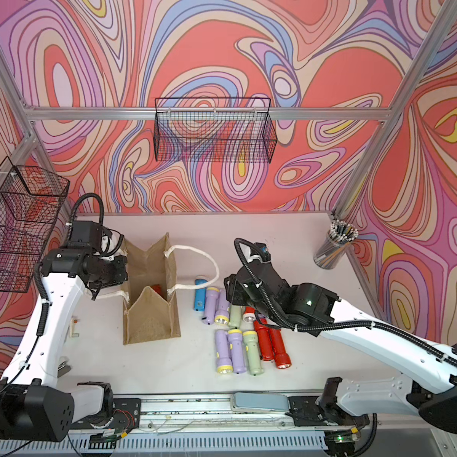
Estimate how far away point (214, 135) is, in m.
0.993
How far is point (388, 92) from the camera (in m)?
0.873
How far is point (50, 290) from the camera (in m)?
0.474
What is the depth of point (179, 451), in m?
0.699
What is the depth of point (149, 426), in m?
0.733
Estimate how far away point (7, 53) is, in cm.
78.5
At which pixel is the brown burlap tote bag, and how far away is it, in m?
(150, 309), 0.781 m
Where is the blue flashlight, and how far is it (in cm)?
(200, 301), 93.3 cm
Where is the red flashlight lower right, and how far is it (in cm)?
(283, 360), 81.3 cm
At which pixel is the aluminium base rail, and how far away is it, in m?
(219, 422), 0.743 m
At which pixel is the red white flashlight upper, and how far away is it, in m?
(247, 323), 0.904 m
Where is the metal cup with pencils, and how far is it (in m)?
(340, 235), 0.919 m
